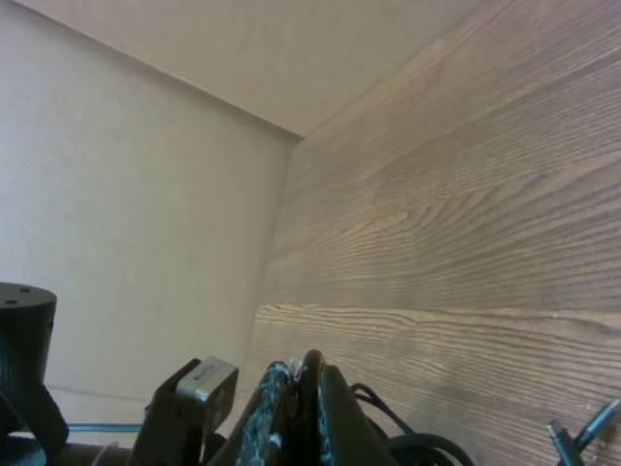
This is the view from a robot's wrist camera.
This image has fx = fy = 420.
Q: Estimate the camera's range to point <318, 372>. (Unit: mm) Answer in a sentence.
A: Seen from the camera, point <318, 372> lies at a depth of 89 mm.
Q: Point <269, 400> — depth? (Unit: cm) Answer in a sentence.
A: The distance between the lens and point <269, 400> is 7.3 cm.
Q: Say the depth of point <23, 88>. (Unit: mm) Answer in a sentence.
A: Along the camera's viewing axis, point <23, 88> is 799 mm out.
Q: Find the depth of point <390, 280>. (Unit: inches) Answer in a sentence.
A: The estimated depth of point <390, 280> from the camera is 20.3 in.
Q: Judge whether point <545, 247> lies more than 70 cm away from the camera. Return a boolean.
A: False
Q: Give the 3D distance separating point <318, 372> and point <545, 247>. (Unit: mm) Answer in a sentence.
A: Point <318, 372> and point <545, 247> sit about 317 mm from each other.
